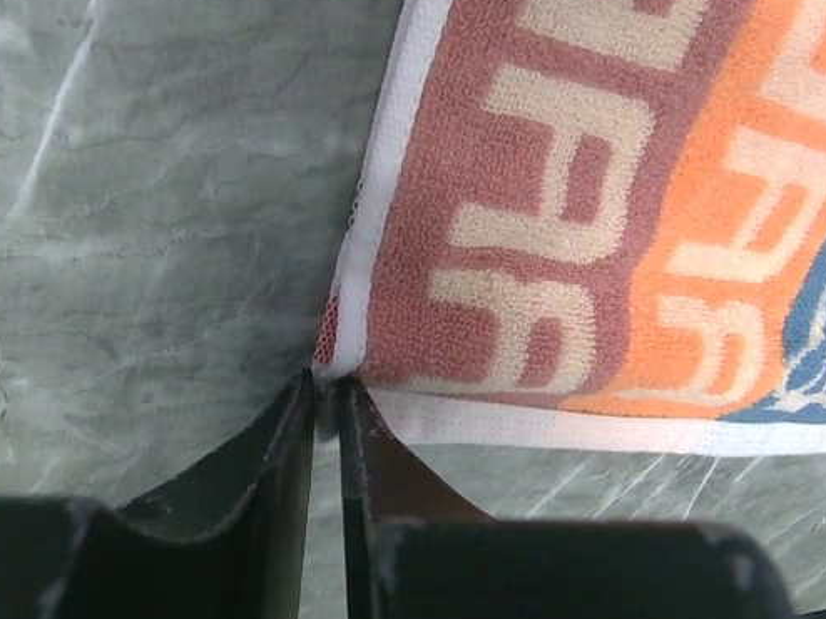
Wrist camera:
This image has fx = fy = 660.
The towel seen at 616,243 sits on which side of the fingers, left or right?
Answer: The towel seen at 616,243 is positioned to the gripper's right.
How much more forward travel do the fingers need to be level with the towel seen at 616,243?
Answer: The axial distance from the jaws to the towel seen at 616,243 is 1.1 inches.
